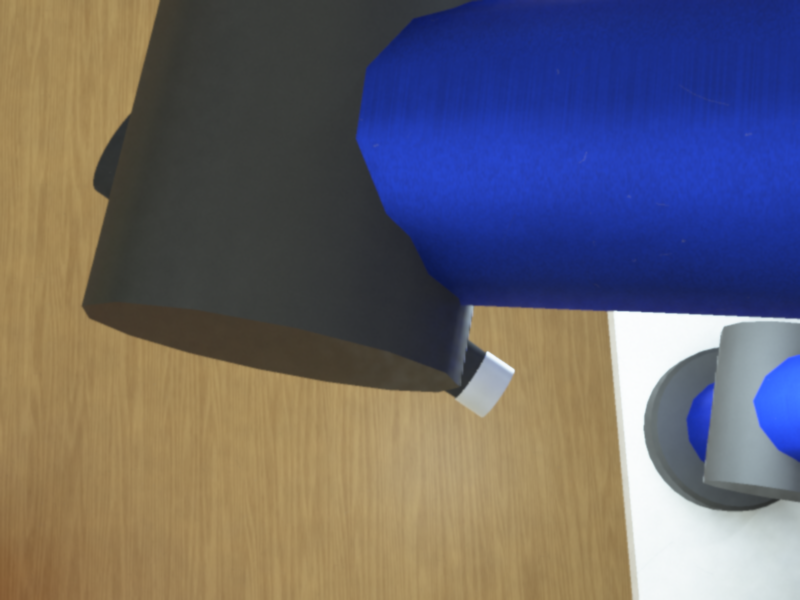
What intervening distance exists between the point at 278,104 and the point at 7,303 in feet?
5.028

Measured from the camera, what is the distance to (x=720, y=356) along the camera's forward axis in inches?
27.42

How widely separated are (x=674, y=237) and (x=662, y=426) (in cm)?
62.4

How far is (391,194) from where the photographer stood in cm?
22.7

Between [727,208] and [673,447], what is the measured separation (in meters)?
0.633

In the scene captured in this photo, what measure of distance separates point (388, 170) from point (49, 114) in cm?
161.3

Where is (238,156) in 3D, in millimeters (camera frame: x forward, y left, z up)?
(224, 37, 33)

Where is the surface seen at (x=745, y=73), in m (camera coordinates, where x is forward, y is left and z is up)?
(0.195, -0.069, 0.045)

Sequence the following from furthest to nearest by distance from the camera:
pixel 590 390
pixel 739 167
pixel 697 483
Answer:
pixel 590 390 > pixel 697 483 > pixel 739 167

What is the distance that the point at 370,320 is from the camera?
8.82 inches

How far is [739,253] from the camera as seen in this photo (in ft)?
0.666

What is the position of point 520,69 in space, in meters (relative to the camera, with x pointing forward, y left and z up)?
(0.215, -0.027, 0.051)

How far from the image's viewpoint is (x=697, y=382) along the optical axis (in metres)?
0.806

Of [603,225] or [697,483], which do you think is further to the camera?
[697,483]

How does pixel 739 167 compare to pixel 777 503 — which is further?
pixel 777 503

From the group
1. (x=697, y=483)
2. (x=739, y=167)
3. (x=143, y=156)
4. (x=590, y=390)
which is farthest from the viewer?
(x=590, y=390)

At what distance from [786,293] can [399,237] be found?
0.284 ft

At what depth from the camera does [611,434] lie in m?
1.576

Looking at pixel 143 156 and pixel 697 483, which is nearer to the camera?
pixel 143 156

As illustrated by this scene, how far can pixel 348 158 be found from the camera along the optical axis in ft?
0.741

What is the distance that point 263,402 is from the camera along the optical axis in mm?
1589

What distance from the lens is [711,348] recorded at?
2.674 feet

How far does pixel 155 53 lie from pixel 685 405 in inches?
25.30
